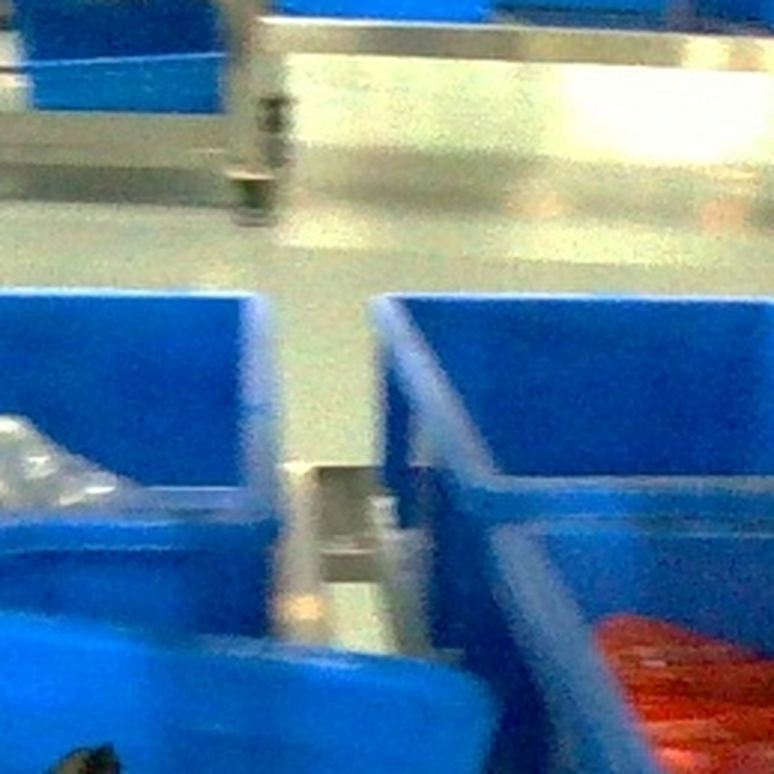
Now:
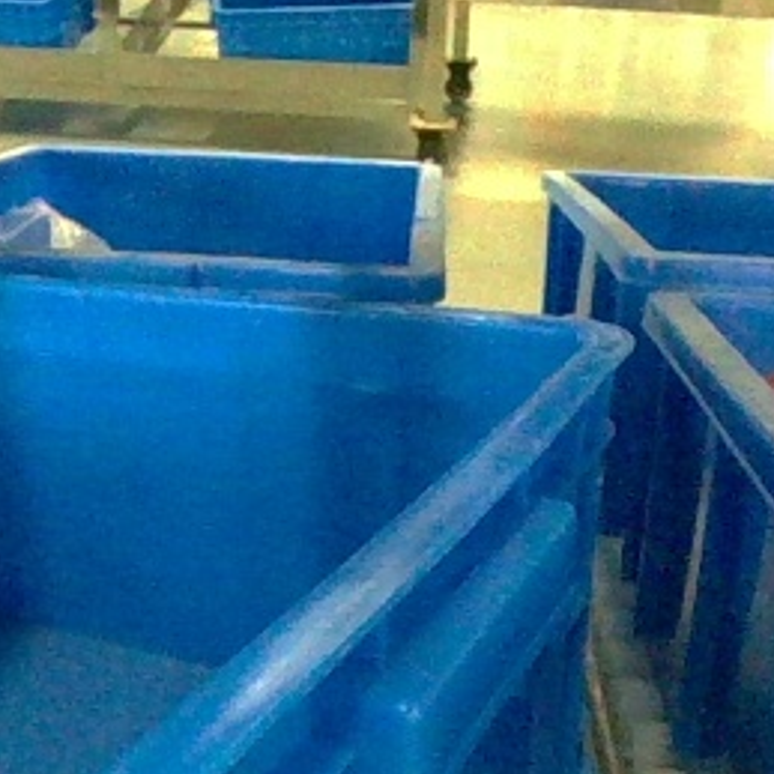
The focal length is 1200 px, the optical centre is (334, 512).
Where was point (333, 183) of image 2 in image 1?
[156, 319]
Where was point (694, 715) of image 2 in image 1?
out of view
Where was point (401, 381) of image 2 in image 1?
[249, 721]
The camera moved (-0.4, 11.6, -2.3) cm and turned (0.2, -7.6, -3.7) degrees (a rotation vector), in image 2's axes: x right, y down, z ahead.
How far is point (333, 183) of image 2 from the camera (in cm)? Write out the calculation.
In image 1: (156, 319)
Lens distortion: small
Without the rotation = (156, 319) rotated by (-0.2, 7.6, 3.7) degrees = (329, 319)
Disparity in y = 319 - 183 = 136 px
Pixels from centre = 319 - 512 = -193 px
Depth = (focal length · move down - pixels from centre · move ahead) / disparity = (1200 · 11.6 - (-193) · (-2.3)) / 136 = (13920 - 443.9) / 136 = 13476.1 / 136 = 99.1 cm
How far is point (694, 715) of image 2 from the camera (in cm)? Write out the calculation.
In image 1: out of view, so can't triangulate
Estimated depth ≈ 47.9 cm
